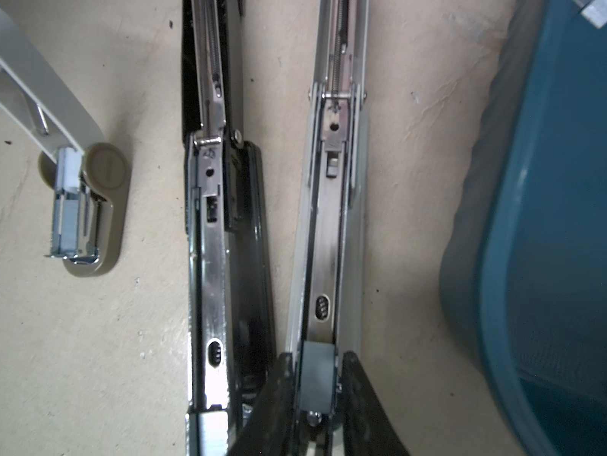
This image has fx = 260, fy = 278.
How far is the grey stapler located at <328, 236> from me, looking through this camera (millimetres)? 103 millimetres
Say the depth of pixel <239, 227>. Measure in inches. 4.6 inches
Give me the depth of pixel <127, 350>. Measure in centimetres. 14.3 centimetres
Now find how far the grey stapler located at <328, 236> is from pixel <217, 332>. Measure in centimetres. 5.7 centimetres
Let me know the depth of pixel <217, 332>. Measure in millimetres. 106 millimetres
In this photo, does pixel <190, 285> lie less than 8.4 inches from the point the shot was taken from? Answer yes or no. yes
